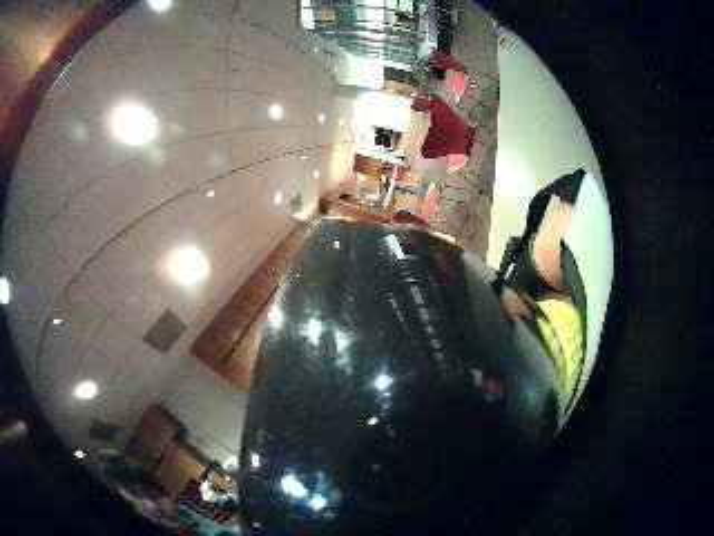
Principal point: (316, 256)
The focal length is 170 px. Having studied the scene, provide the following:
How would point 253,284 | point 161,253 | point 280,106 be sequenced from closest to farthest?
point 161,253
point 280,106
point 253,284

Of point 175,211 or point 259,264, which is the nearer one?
point 175,211

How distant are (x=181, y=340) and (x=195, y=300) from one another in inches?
29.95

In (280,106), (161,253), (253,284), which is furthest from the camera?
(253,284)

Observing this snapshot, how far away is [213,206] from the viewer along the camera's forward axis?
2086 millimetres

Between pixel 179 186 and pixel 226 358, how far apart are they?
8.611 ft

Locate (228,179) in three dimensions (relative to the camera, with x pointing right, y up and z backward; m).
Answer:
(-1.250, 1.086, -2.160)

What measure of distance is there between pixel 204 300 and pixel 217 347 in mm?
848

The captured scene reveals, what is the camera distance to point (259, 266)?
3795 millimetres

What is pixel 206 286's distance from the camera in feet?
8.032

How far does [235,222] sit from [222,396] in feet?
9.454

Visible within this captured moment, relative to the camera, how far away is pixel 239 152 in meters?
2.132

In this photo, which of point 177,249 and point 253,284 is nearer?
point 177,249

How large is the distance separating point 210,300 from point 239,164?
7.454 feet

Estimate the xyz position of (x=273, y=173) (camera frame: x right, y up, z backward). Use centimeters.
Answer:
(-82.2, 157.4, -302.0)

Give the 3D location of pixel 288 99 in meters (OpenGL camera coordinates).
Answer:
(-0.520, 2.924, -2.467)

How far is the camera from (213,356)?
2.362 metres

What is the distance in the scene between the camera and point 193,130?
4.403ft

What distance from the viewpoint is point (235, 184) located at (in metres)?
2.307

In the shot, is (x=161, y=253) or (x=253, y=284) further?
(x=253, y=284)

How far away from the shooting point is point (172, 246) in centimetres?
169.3

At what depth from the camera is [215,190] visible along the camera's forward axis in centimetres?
202.0

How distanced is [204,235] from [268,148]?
1.817 metres
